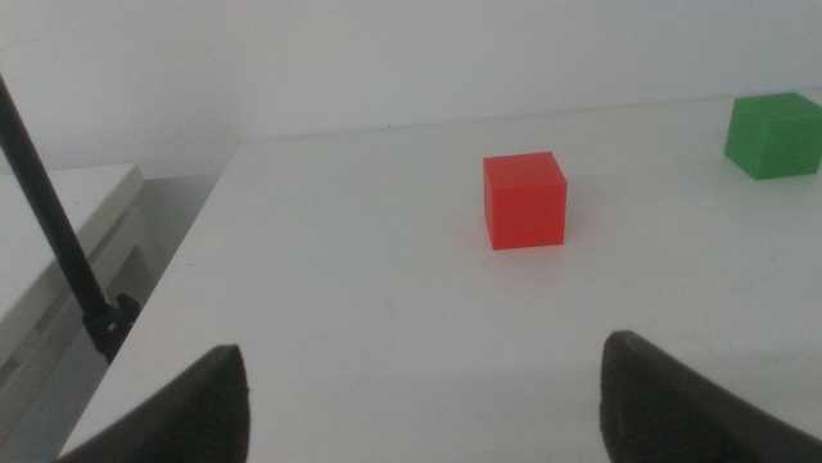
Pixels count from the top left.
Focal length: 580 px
gap between jaw tips and the green cube?
1) 0.227m
2) 0.062m
3) 0.434m
4) 0.119m
3

